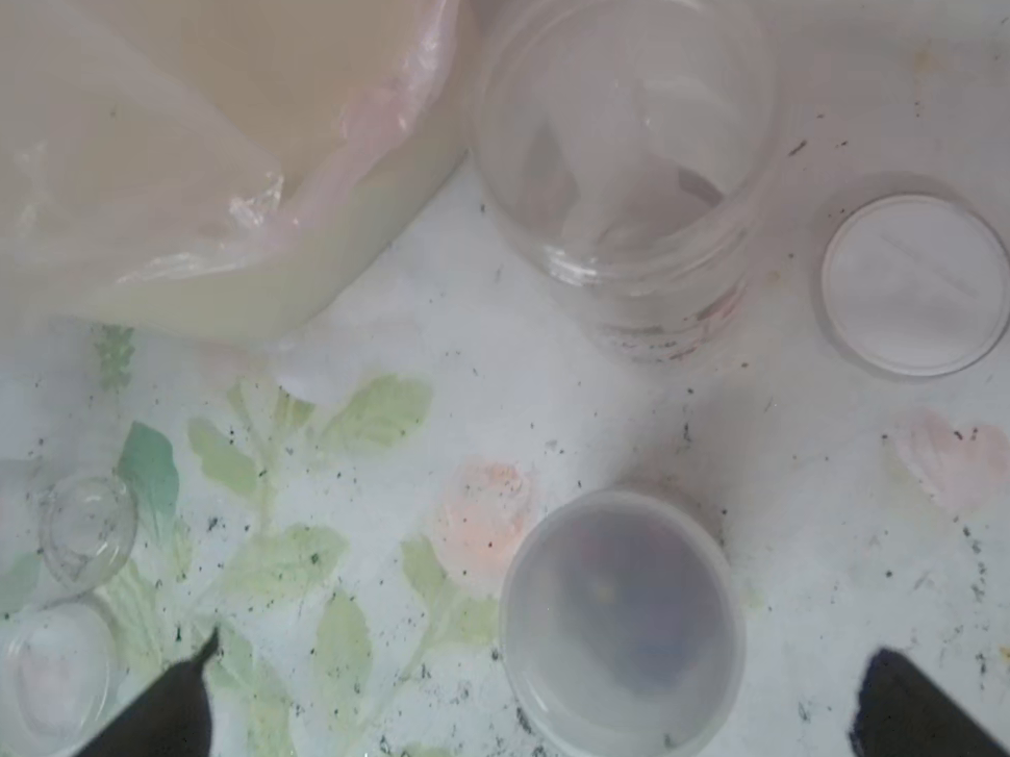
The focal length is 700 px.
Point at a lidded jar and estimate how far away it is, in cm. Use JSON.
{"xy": [624, 626], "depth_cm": 15.5}
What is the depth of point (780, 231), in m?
0.282
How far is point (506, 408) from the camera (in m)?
0.291
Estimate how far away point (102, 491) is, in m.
0.325
